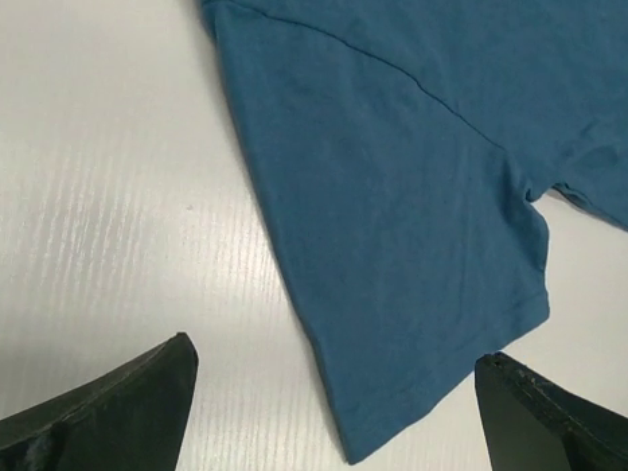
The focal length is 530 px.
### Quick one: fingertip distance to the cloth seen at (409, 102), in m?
Close to 0.174 m.

